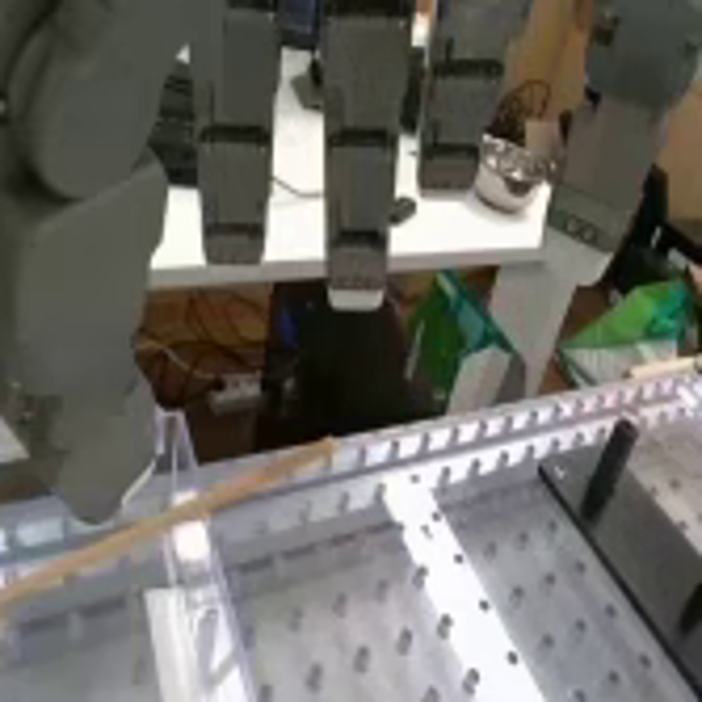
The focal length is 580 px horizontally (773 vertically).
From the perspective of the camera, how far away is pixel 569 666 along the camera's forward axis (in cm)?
30.5

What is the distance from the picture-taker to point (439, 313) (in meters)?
1.440

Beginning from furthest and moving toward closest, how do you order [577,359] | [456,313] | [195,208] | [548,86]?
[548,86] → [577,359] → [456,313] → [195,208]

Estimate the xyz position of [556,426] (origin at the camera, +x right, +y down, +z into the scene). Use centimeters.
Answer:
(15.9, 4.4, 44.8)

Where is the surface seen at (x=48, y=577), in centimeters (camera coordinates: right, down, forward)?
(-12.5, 7.1, 23.4)

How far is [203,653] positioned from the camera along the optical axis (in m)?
0.242

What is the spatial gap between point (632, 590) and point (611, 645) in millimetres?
35

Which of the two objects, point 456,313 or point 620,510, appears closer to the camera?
point 620,510

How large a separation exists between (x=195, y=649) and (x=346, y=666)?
73 mm

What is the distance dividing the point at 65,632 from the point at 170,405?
125.0 cm

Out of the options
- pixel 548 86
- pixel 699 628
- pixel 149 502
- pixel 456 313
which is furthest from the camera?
pixel 548 86

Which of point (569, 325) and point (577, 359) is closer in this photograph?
point (577, 359)

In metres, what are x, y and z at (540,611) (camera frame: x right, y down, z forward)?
(0.106, 0.110, 0.324)

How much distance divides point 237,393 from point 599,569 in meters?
1.231

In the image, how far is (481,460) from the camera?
39.8 centimetres

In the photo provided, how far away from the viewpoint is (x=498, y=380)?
4.156 feet

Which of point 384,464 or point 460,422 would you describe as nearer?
point 384,464

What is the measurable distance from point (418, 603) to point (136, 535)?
6.03 inches

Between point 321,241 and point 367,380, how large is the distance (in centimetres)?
31.6

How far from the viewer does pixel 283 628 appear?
0.284 meters

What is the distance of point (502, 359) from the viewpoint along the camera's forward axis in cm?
122.9

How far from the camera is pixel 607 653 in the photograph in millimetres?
315

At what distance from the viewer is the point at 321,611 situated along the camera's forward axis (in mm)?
294
